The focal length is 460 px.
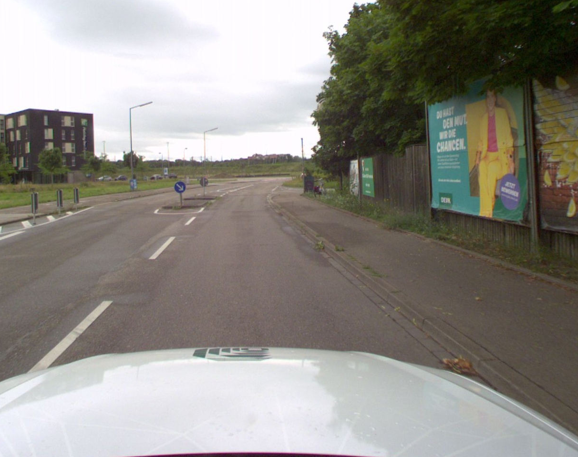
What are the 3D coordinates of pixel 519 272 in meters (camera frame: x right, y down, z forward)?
(2.97, 0.53, 6.76)

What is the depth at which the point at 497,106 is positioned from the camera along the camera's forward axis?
327 inches

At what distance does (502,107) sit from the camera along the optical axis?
8.15m

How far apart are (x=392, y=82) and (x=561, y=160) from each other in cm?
254

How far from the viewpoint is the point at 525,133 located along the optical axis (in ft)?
24.8

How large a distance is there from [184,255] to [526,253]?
5661 millimetres

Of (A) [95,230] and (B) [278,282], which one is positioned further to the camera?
(A) [95,230]

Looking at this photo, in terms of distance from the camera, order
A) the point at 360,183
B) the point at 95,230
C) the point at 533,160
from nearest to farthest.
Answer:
the point at 533,160 → the point at 95,230 → the point at 360,183

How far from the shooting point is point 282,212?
18446mm

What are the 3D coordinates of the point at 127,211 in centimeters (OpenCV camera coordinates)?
(-786, -82, 2138)

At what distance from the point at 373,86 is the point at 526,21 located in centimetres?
203

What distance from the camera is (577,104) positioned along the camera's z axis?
6522mm

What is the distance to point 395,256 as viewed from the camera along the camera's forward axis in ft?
26.6

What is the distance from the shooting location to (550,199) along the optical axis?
7.29m

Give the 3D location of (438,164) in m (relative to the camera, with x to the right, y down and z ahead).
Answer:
(3.23, -1.46, 10.82)

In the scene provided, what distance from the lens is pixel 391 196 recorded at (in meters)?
15.3

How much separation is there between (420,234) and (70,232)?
951cm

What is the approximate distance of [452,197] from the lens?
10307 mm

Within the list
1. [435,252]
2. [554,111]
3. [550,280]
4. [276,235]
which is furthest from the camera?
[276,235]

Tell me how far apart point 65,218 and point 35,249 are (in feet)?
29.8

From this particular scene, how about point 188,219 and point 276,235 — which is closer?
point 276,235

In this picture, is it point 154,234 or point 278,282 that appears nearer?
point 278,282

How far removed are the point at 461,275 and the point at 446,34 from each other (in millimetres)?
3115
